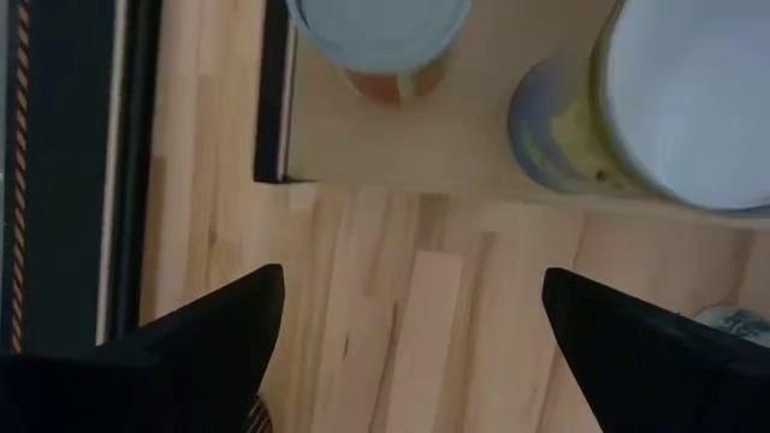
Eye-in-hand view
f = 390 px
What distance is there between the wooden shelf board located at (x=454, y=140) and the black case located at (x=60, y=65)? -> approximately 0.372 m
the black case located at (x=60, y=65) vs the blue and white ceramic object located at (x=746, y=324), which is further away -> the black case
